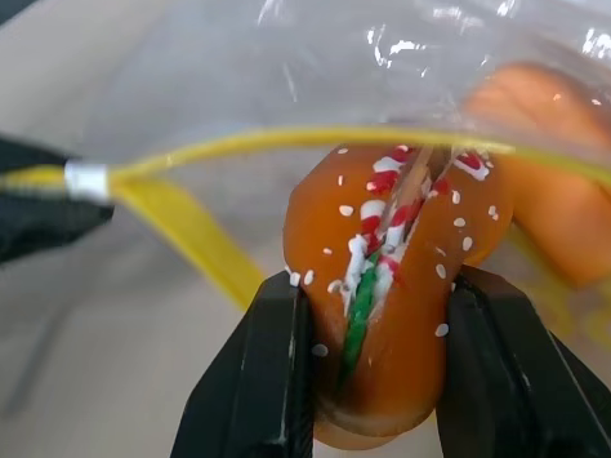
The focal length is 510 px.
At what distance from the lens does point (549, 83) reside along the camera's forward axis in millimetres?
146

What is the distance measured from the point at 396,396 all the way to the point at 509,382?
0.02m

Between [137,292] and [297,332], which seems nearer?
[297,332]

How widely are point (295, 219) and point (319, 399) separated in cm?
3.0

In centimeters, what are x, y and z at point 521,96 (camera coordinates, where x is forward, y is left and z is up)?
(14.8, -6.4, 3.9)

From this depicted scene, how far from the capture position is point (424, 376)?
7.1 cm

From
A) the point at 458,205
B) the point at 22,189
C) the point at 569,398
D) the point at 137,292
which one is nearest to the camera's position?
the point at 569,398

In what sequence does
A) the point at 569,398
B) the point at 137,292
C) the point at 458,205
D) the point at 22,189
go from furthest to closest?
the point at 137,292
the point at 22,189
the point at 458,205
the point at 569,398

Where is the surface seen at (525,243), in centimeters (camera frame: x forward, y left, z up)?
(15.2, -6.7, -0.4)

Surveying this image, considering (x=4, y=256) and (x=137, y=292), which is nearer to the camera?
(x=4, y=256)

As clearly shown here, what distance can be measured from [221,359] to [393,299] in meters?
0.03

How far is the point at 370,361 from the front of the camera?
0.07 meters

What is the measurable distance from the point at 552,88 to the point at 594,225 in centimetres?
4.2

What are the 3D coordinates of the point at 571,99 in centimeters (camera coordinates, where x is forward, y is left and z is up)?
(14.1, -7.6, 3.7)

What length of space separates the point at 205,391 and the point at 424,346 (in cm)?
3.1

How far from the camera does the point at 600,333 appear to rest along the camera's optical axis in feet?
0.43

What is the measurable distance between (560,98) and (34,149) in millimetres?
144

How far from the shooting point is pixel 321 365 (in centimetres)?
7.4

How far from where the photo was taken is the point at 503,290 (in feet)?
0.25

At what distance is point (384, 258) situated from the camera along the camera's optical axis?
0.244 ft

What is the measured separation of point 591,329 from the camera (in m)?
0.13

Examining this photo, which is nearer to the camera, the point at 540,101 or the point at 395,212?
the point at 395,212

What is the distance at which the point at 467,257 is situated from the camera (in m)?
0.08
